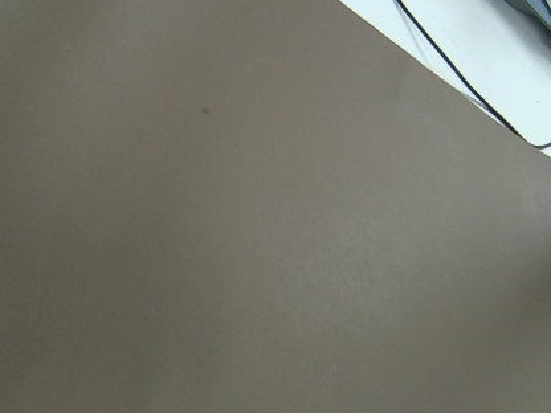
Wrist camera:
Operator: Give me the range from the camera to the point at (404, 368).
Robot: about 27.7 cm
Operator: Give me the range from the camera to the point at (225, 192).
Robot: about 27.1 cm
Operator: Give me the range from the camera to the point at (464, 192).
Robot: about 33.9 cm
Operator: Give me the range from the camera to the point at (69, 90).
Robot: about 25.7 cm
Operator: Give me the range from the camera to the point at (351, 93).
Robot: about 33.0 cm
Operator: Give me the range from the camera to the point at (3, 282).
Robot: about 21.6 cm
